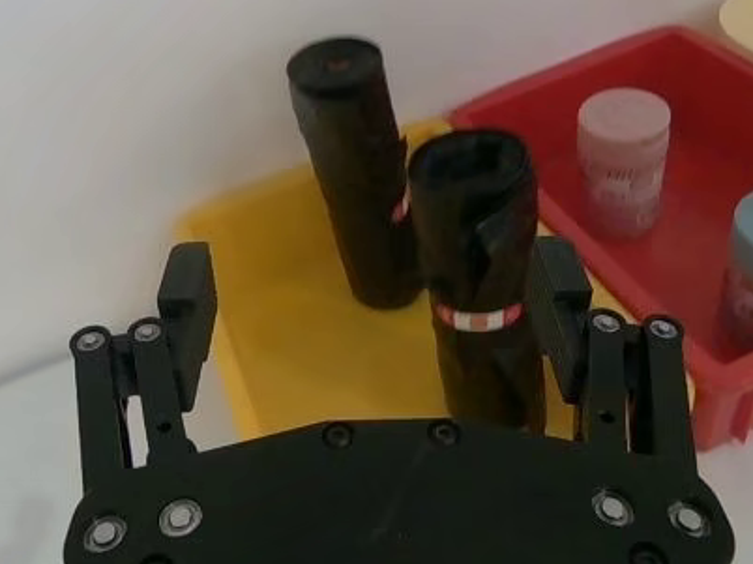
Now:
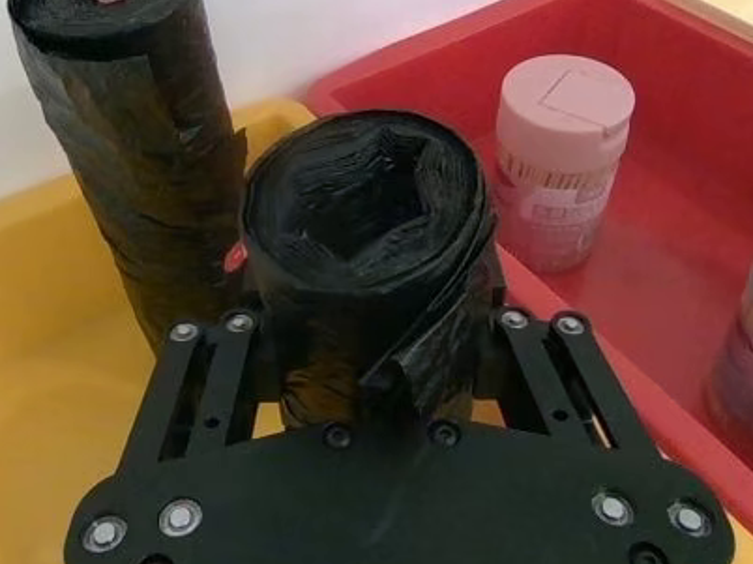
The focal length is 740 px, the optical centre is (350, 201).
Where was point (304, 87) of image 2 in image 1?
[451, 110]
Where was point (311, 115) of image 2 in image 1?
[449, 128]
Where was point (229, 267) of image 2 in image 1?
[395, 216]
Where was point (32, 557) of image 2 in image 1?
[276, 384]
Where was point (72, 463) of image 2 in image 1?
[297, 338]
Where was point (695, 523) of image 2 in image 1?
on the gripper
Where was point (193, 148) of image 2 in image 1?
[378, 146]
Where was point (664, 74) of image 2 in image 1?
[723, 100]
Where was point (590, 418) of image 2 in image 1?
on the gripper
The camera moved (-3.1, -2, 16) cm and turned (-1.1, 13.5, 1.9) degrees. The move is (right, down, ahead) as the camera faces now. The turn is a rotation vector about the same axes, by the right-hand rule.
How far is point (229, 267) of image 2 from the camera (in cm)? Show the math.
Same point in image 1: (395, 216)
Lens distortion: small
Corrected for the turn = (395, 216) rotated by (1.1, -13.5, -1.9) degrees = (220, 203)
Parallax in y = 203 - 267 = -64 px
Pixels from centre = 203 - 201 = 2 px
Depth = (focal length * move down - pixels from centre * move ahead) / parallax = (740 * (-2) - 2 * 16) / (-64) = (-1480 - 32) / (-64) = -1512 / (-64) = 23.6 cm
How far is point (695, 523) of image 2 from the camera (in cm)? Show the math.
Same point in image 1: it moves with the camera, so can't triangulate
Estimated depth ≈ 10.2 cm
